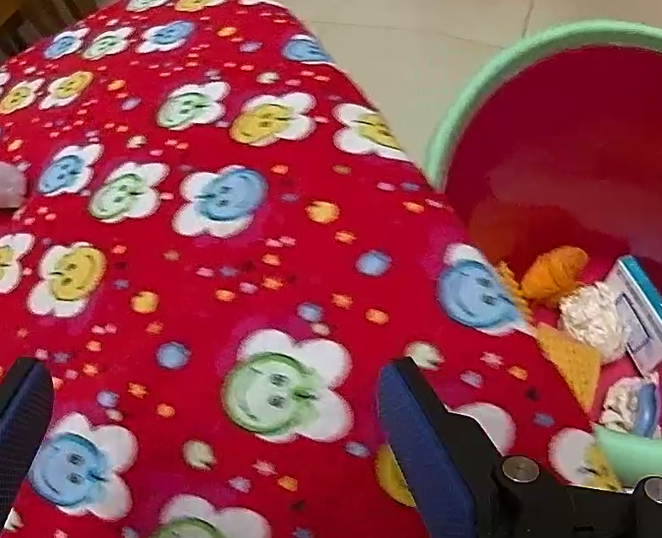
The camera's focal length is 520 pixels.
**Does the spot at pixel (x=534, y=452) or the spot at pixel (x=48, y=289) sit farther from the camera?
A: the spot at pixel (x=48, y=289) B: the spot at pixel (x=534, y=452)**
A

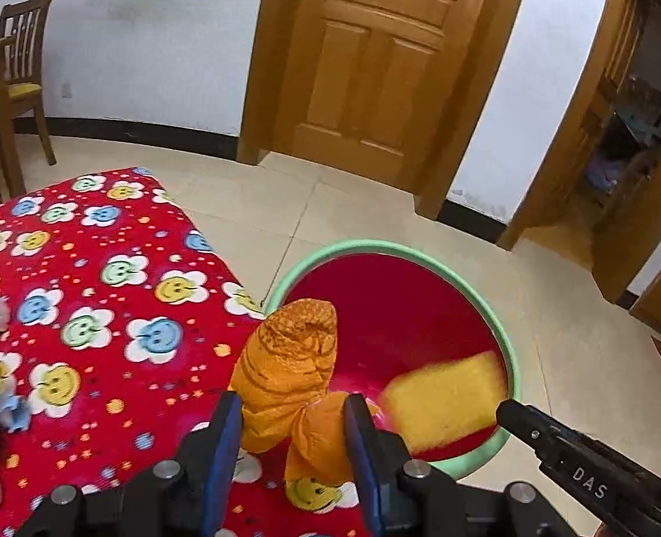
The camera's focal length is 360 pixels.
**Does the spot at pixel (x=143, y=229) or the spot at pixel (x=412, y=69) sit farther from the camera?
A: the spot at pixel (x=143, y=229) B: the spot at pixel (x=412, y=69)**
B

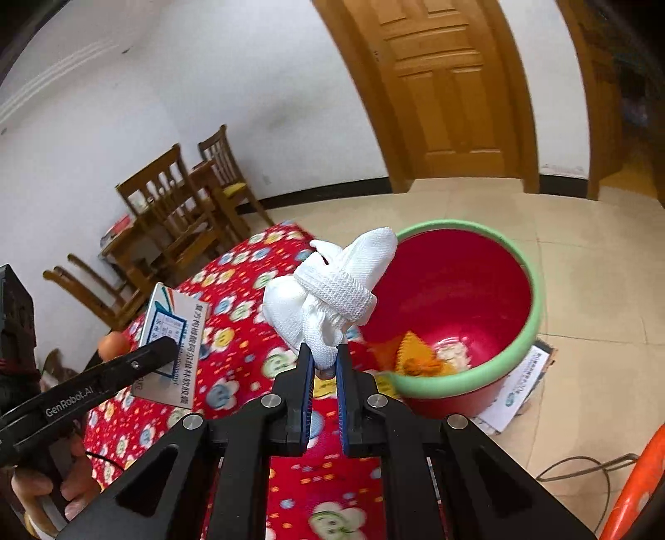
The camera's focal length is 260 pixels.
**Does the spot at pixel (x=297, y=467) or the spot at pixel (x=375, y=255) sit farther from the camera?
A: the spot at pixel (x=297, y=467) B: the spot at pixel (x=375, y=255)**
A

